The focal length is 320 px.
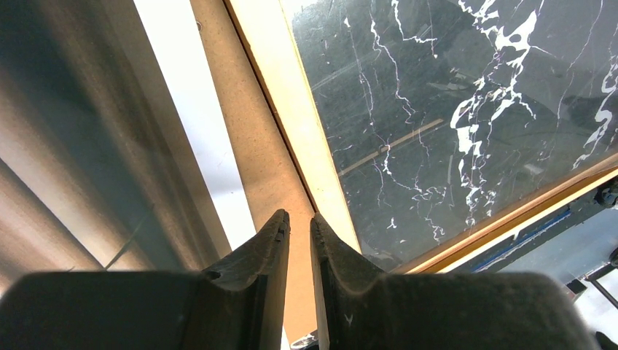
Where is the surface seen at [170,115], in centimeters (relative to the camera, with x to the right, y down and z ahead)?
(-5.3, -2.5, 12.6)

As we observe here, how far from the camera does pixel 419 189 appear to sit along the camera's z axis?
23.8 cm

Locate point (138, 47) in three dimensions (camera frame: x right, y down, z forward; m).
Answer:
(-0.057, -0.045, 0.107)

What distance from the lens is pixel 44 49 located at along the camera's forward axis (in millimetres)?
98

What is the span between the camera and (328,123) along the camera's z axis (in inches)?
6.51

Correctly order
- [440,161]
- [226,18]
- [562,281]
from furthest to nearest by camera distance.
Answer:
[562,281] → [440,161] → [226,18]

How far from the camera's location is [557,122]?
0.835ft

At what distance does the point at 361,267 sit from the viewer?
8.1 cm

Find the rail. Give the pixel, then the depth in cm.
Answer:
(306,117), 14.0 cm

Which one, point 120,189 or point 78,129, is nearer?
point 78,129

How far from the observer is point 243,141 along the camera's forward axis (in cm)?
14.7

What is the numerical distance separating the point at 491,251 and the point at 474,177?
0.600 ft

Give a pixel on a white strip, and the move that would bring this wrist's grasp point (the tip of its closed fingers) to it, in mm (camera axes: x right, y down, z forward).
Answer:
(189,109), offset (-44, -45, -22)

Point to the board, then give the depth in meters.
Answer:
[255,132], 0.146 meters

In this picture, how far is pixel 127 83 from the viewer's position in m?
0.11

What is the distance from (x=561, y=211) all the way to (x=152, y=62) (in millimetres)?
478

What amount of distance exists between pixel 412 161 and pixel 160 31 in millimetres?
167

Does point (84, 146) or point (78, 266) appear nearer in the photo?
point (84, 146)

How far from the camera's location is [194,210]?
6.37 inches

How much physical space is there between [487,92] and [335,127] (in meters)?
0.11
